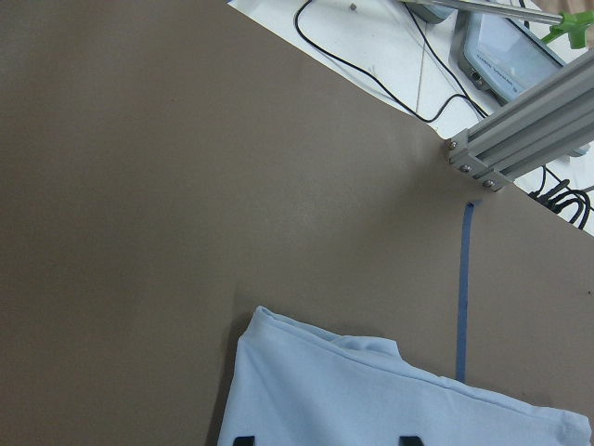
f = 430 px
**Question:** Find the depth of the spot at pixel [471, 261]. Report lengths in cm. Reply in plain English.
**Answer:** Depth: 39.1 centimetres.

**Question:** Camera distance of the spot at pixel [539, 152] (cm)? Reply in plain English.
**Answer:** Close to 37.8 centimetres.

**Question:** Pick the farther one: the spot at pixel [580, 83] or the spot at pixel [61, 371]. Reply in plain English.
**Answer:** The spot at pixel [580, 83] is farther.

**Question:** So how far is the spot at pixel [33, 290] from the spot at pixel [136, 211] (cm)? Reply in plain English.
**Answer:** Somewhere around 6.9 centimetres.

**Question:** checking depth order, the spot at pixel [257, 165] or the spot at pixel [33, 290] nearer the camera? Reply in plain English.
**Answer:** I'd say the spot at pixel [33, 290].

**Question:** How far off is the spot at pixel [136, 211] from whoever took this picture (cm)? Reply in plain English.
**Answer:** The depth is 26.1 centimetres.

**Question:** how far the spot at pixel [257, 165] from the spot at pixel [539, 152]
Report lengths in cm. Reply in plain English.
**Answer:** Somewhere around 25.0 centimetres.

